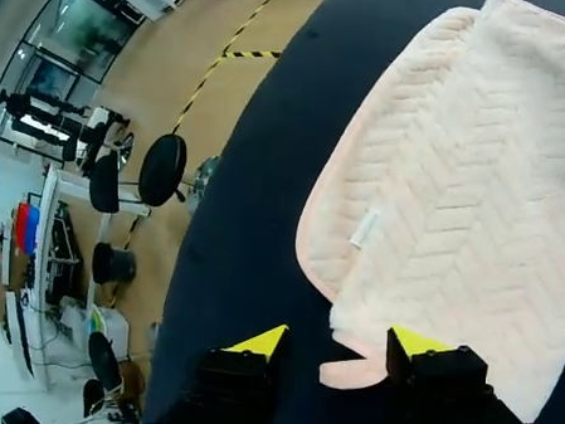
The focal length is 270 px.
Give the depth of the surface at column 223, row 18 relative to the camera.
approx. 1.81 metres
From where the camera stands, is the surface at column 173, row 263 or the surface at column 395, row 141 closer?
the surface at column 395, row 141
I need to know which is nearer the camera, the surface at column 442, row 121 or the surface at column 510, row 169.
the surface at column 510, row 169
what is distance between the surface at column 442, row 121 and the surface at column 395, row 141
approx. 0.04 metres
